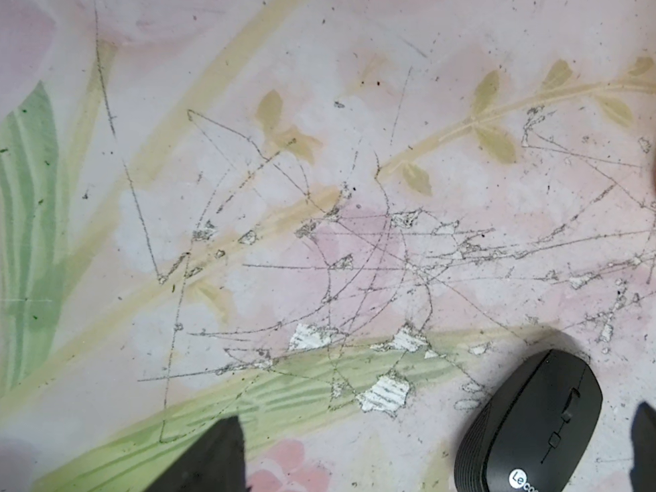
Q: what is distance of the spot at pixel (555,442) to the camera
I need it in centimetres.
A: 23.1
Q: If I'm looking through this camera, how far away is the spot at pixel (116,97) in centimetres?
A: 23.3
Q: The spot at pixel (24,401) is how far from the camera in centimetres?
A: 25.7
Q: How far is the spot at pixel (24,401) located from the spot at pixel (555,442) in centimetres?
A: 25.7
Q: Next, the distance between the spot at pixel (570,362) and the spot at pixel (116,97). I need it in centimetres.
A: 26.4
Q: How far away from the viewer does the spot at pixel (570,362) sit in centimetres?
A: 23.8
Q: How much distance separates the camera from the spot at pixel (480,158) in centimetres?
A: 23.5
